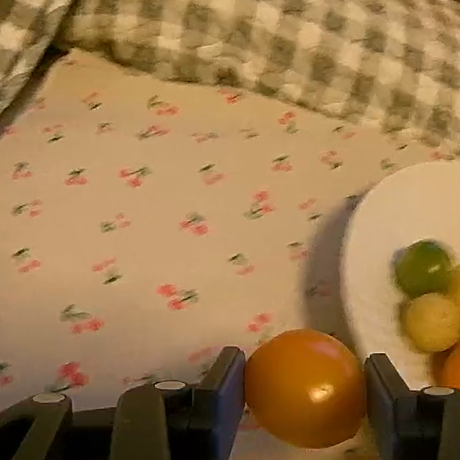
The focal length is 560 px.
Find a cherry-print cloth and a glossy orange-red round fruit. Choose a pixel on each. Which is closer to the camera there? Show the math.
Cherry-print cloth: pixel (142, 224), depth ≈ 27.1 cm
Glossy orange-red round fruit: pixel (305, 383), depth ≈ 14.2 cm
Compare the depths: 14.2 < 27.1
Closer: glossy orange-red round fruit
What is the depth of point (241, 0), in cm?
33.6
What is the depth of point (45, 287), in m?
0.23
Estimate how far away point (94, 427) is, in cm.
9.2
